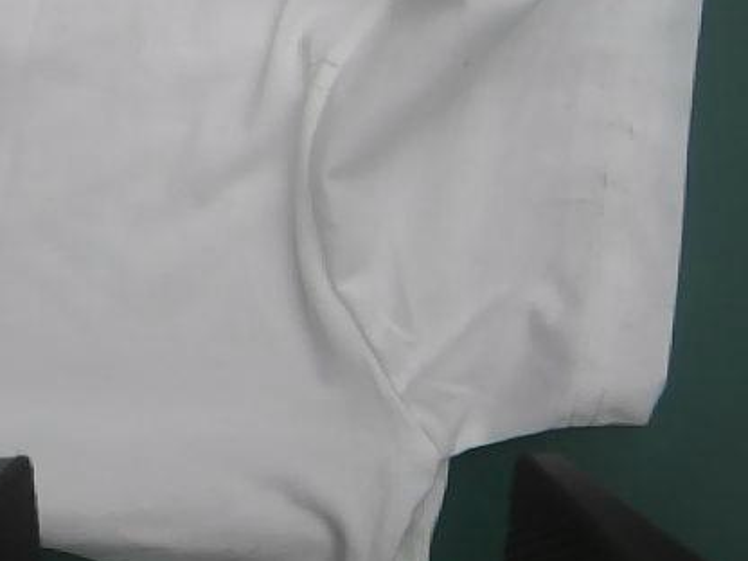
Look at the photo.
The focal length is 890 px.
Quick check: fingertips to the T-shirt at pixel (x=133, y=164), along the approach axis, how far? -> The T-shirt at pixel (x=133, y=164) lies ahead of the gripper tips, along the gripper axis, by 18.0 centimetres.
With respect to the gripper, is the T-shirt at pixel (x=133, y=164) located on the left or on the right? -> The lateral correction needed for the T-shirt at pixel (x=133, y=164) is to the left.
